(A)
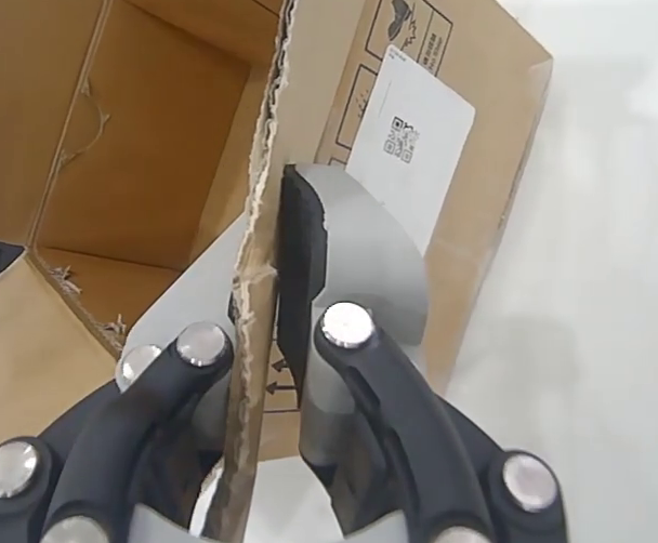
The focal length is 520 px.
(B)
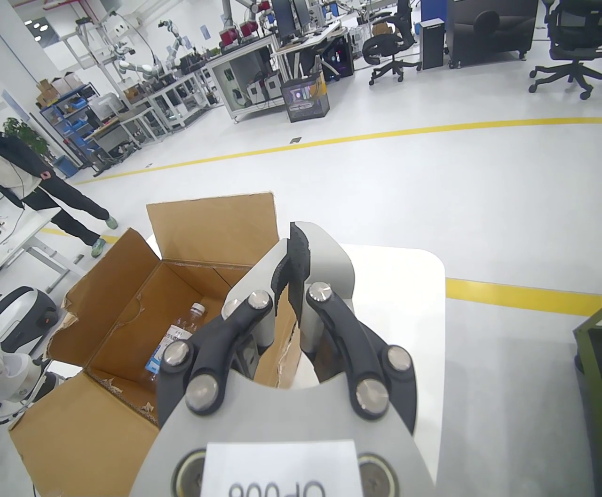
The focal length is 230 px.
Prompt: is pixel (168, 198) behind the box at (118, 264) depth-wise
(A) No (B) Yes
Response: (B) Yes

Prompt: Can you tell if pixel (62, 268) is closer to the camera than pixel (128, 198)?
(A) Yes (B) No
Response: (A) Yes

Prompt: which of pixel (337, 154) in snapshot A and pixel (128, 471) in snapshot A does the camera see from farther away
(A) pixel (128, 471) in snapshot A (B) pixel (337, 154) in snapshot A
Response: (B) pixel (337, 154) in snapshot A

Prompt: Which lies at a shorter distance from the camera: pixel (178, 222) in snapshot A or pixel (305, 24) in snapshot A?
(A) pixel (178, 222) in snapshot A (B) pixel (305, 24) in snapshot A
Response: (B) pixel (305, 24) in snapshot A

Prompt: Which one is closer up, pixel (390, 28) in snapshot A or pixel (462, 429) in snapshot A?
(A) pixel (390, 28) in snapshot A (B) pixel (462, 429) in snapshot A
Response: (B) pixel (462, 429) in snapshot A

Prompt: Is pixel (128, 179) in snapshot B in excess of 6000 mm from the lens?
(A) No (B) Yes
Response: (A) No

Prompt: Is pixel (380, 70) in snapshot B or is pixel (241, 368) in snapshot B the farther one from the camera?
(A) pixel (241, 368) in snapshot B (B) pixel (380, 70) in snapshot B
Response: (B) pixel (380, 70) in snapshot B

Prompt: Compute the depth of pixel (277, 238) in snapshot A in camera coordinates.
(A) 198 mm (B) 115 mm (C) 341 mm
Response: (B) 115 mm

